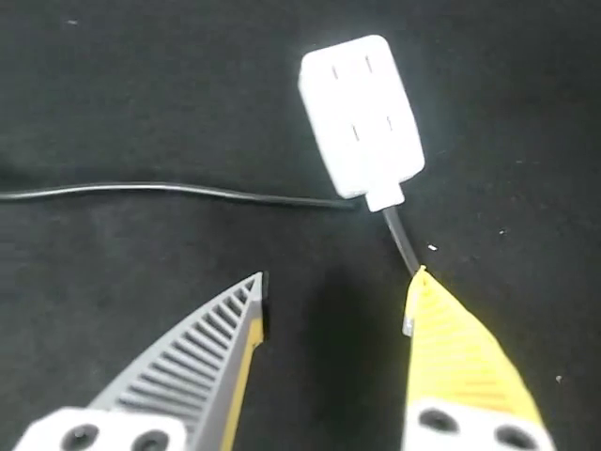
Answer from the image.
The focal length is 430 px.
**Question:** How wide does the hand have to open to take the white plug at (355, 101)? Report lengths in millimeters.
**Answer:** 31mm

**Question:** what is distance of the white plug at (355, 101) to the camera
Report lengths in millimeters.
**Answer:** 135mm

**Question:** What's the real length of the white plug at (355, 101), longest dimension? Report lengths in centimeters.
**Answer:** 5.4cm

